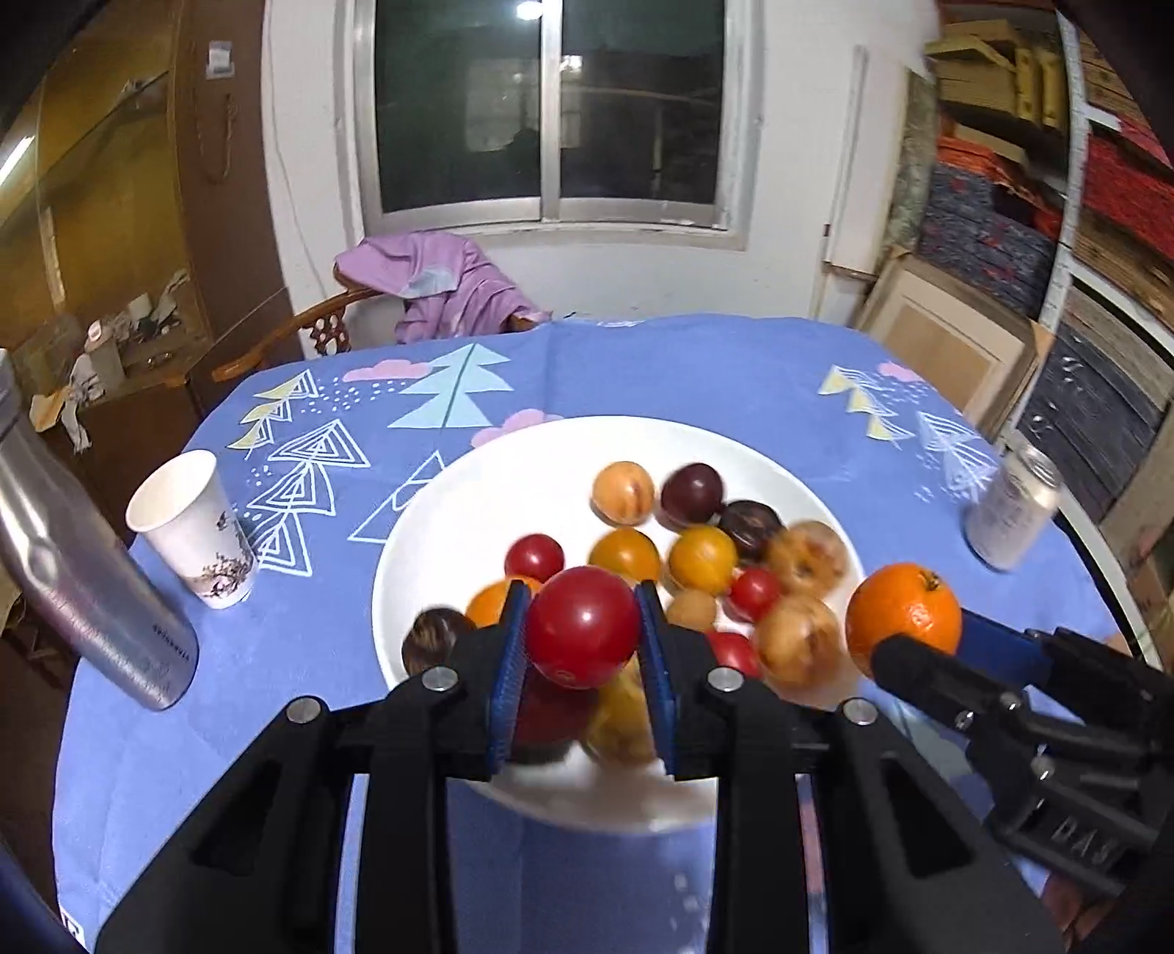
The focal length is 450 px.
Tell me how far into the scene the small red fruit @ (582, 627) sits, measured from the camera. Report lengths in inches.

4.0

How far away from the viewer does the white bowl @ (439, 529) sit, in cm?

24.9

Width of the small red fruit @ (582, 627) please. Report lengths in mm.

27

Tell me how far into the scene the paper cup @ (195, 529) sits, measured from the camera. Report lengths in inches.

7.2

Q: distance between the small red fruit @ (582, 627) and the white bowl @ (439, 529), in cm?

16.9

